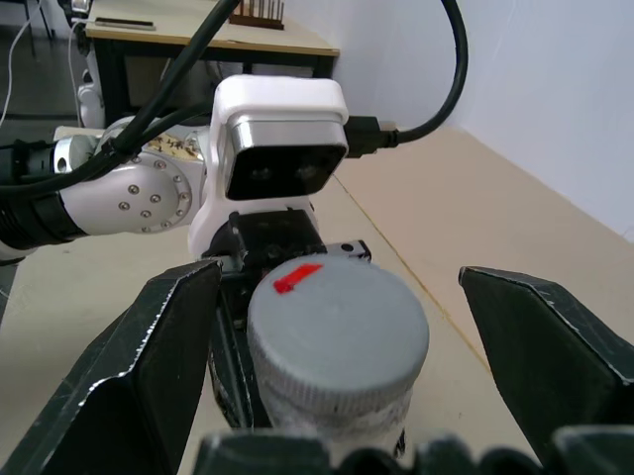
Who's farther from the camera here, the spot at pixel (510,163) or the spot at pixel (290,393)?

spot at pixel (510,163)

Who's farther from the camera here, the spot at pixel (526,281) or the spot at pixel (332,156)?

spot at pixel (332,156)

Who's farther from the camera here, the spot at pixel (246,229) or the spot at pixel (240,353)?

spot at pixel (246,229)

Can you measure the spot at pixel (159,104) to the spot at pixel (510,163) in millimeters? Just the number.

774

does the spot at pixel (159,104) exceed 100 mm in distance from the camera
Answer yes or no.

Yes.

how far away is the spot at pixel (290,393) from the spot at pixel (240,353)
Use millimeters. Just the number.

40

Between the spot at pixel (246,229) and the spot at pixel (526,281), how far is it in millimeters? Just the number.

106

